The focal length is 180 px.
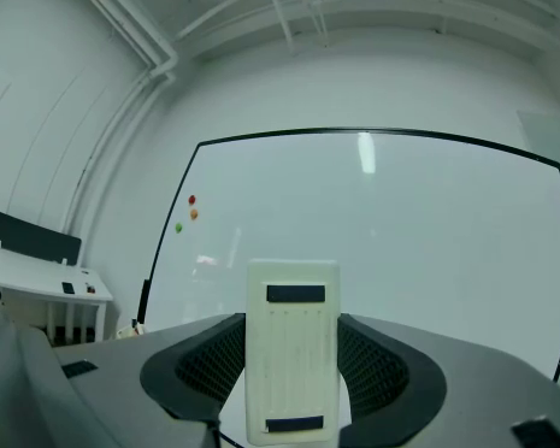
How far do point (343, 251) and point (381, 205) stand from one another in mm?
118

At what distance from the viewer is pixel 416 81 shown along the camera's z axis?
70.8 centimetres

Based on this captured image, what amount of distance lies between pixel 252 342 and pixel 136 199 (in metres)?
1.613

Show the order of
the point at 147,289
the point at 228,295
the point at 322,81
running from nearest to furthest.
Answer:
1. the point at 228,295
2. the point at 147,289
3. the point at 322,81

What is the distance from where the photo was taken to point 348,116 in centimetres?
76.8

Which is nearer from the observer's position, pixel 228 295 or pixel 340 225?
pixel 340 225

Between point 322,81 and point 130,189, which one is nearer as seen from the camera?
point 322,81

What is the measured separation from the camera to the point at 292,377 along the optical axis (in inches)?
3.38

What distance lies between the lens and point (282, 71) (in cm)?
112.2

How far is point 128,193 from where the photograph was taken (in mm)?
1355

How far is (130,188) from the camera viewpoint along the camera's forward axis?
1.380m

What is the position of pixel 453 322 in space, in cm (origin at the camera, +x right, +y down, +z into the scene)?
(29.2, 17.0, 20.8)

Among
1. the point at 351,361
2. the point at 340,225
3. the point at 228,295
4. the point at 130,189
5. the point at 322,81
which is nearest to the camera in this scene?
the point at 351,361

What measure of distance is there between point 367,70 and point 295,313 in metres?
1.363

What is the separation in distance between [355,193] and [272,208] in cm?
19.3

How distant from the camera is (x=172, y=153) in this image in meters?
1.239

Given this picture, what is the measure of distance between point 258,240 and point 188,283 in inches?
10.40

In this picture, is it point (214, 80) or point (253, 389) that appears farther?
point (214, 80)

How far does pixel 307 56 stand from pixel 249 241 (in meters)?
1.530

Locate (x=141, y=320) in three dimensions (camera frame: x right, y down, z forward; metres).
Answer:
(-0.522, 0.357, 0.548)

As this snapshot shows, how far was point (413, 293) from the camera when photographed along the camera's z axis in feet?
0.839

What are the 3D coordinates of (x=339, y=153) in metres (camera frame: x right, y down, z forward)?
(0.136, -0.166, 0.395)

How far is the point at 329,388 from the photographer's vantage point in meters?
0.083
